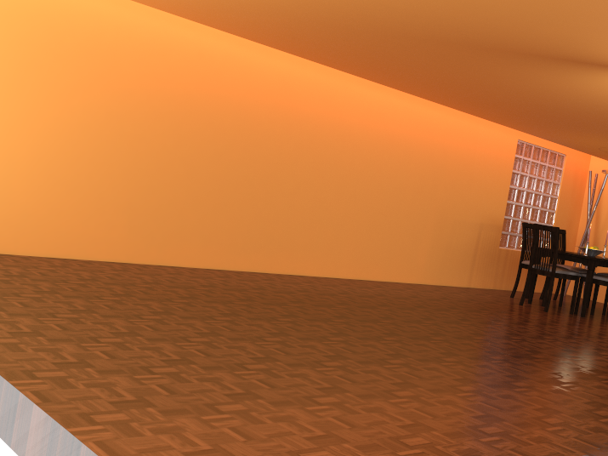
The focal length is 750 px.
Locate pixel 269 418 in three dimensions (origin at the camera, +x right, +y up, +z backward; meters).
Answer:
(-0.11, -0.60, -2.39)

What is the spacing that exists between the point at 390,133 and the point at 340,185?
77 centimetres

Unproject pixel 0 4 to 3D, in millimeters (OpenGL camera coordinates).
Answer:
(-1852, 1364, -4628)

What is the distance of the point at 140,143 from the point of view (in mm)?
5379

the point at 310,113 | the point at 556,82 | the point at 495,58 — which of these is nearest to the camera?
the point at 495,58

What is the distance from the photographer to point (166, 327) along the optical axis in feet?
11.5

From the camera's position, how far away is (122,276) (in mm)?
4811

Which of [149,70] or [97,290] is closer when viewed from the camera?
[97,290]

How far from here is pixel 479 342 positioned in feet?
15.0

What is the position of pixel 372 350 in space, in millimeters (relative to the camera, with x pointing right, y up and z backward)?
(342, -608, -3752)

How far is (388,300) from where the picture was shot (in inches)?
230

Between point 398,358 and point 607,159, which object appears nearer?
point 398,358

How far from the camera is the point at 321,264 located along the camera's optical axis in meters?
6.69

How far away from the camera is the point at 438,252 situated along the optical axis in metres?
7.74

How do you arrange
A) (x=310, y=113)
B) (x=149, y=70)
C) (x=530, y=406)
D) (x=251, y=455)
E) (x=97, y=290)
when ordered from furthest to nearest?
(x=310, y=113) > (x=149, y=70) > (x=97, y=290) > (x=530, y=406) > (x=251, y=455)

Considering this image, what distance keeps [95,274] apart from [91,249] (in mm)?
616

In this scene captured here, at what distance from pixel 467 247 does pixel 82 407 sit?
249 inches

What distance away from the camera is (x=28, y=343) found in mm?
2812

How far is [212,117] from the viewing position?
226 inches

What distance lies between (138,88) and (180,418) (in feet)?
11.5

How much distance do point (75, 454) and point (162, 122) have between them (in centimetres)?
378

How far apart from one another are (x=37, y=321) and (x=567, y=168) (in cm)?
747

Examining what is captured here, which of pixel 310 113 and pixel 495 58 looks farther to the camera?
pixel 310 113
